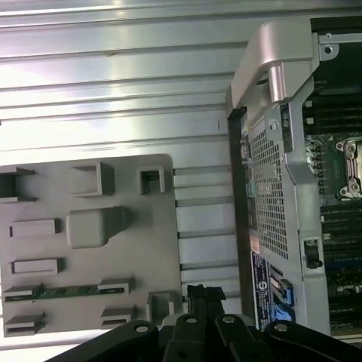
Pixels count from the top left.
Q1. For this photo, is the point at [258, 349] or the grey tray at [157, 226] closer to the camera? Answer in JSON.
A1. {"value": "point at [258, 349]"}

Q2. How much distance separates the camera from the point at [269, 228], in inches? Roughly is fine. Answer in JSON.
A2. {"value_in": 11}

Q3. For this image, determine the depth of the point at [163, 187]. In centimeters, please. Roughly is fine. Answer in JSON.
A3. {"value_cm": 33}

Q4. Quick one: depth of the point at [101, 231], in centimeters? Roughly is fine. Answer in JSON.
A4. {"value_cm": 23}

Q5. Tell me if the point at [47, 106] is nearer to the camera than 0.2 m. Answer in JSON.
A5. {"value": false}

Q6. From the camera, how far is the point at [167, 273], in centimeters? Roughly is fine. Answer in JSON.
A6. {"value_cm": 36}

